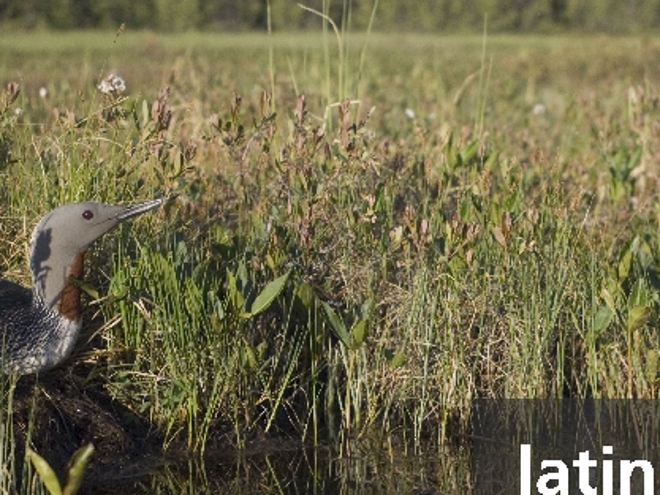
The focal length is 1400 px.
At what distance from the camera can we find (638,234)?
6.93 metres

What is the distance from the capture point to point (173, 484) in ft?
17.7

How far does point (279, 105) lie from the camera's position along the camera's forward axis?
337 inches

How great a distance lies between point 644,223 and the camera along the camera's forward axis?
25.0 feet

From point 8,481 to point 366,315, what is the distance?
189 centimetres

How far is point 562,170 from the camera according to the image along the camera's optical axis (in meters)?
8.88

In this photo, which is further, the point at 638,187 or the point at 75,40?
the point at 75,40

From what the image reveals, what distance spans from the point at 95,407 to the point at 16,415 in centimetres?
38

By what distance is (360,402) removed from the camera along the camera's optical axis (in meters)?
6.06

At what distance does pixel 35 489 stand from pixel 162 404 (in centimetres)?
113

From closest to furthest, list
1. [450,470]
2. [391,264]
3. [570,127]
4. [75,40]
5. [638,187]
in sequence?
1. [450,470]
2. [391,264]
3. [638,187]
4. [570,127]
5. [75,40]

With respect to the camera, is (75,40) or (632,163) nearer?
(632,163)

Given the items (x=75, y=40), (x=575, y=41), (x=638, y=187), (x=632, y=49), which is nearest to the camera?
(x=638, y=187)

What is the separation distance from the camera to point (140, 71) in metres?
22.5

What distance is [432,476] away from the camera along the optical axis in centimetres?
547

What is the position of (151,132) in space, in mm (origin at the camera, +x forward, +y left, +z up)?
(6331, 797, 515)

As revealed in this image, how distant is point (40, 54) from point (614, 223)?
92.5 feet

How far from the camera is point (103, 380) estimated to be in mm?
5942

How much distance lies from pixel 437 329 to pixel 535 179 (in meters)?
2.04

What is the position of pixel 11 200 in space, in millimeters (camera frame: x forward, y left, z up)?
(6442, 1439, 213)

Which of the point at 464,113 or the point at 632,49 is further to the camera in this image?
the point at 632,49

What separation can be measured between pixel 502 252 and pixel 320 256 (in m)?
0.84

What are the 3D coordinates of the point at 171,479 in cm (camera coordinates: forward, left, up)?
(547, 62, -91)
